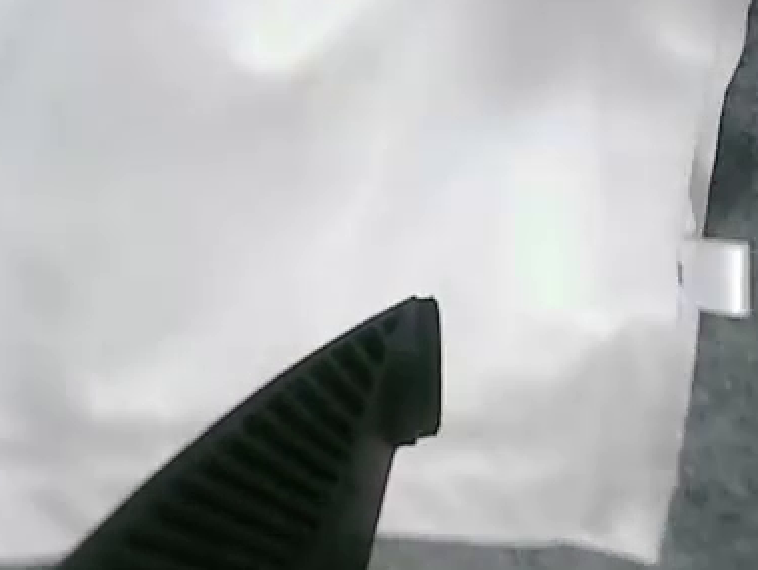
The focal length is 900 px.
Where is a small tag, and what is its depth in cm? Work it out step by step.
Position in the image: (714, 277)
Opposite edges: (715, 237), (715, 314)
Apparent size = 314 - 237 = 77 px
Real size ≈ 1.7 cm
Depth = focal length × real size / apparent size = 900 × 1.7 / 77 = 19.9 cm
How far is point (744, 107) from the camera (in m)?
0.176
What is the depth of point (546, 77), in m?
0.178
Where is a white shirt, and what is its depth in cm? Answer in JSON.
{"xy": [345, 101], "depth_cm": 18.4}
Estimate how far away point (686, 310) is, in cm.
18.9
